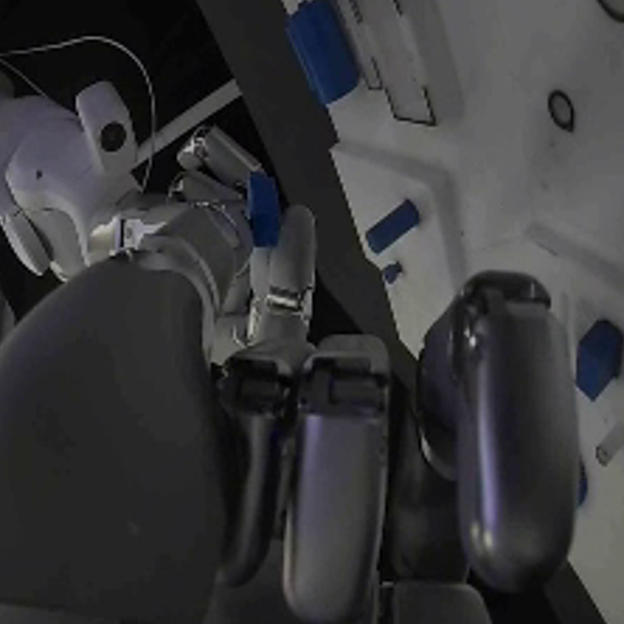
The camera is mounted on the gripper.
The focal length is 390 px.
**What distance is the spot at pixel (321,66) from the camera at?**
0.248m

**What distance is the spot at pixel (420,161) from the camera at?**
0.257m

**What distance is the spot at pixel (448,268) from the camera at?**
0.264m

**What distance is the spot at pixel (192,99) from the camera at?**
1.308m

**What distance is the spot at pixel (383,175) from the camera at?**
0.289m

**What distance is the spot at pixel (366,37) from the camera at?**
0.207m

